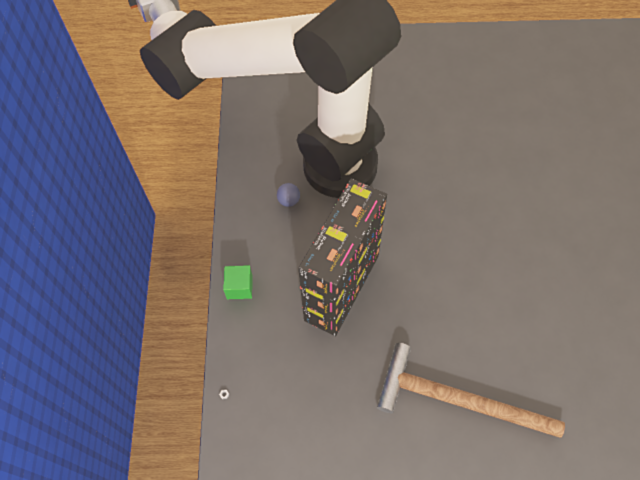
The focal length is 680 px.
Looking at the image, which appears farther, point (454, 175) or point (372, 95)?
point (372, 95)

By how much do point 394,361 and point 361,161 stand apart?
0.377m

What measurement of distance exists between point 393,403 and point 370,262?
23.5cm

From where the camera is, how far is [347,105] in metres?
1.061

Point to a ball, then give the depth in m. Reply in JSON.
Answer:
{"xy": [288, 194], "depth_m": 1.226}

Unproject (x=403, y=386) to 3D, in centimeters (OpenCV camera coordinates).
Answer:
(13.3, 23.4, 108.8)

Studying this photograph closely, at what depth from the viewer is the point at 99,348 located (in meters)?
1.640

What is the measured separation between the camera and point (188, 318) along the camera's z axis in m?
2.052

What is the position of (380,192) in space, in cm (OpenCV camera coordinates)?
(9.0, -7.1, 101.6)

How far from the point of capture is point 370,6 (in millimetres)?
945

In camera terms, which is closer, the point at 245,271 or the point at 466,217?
the point at 245,271

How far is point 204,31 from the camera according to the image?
1.122 meters

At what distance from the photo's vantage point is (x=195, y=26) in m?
1.154

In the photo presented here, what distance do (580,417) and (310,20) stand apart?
0.740m

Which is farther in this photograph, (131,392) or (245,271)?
(131,392)

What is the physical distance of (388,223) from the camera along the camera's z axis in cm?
124.2

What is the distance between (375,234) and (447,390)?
0.271m

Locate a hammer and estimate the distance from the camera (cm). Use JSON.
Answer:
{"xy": [456, 397], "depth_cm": 107.2}

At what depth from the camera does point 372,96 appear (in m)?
1.373
